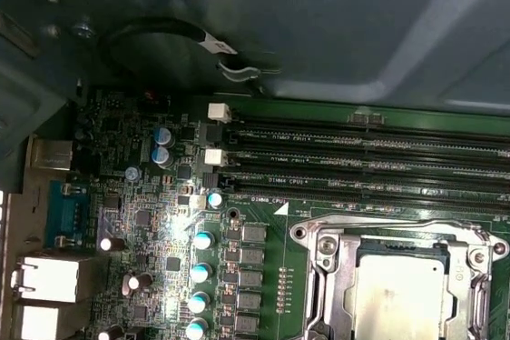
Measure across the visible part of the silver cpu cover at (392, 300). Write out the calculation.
Physical span ~ 8.3 cm
Opposite edges: (306, 295), (488, 307)
Span in the image = sqrt((488 - 306)**2 + (307 - 295)**2) = 182 px
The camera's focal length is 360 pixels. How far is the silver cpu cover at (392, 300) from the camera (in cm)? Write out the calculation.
Depth = focal length * physical span / span in the image = 360 * 8.3 / 182 = 16.4 cm
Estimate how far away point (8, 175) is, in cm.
13.7
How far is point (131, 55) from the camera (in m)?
0.14
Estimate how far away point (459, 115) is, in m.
0.17
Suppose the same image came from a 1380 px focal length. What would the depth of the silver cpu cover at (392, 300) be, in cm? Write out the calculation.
Depth = focal length * physical span / span in the image = 1380 * 8.3 / 182 = 62.9 cm
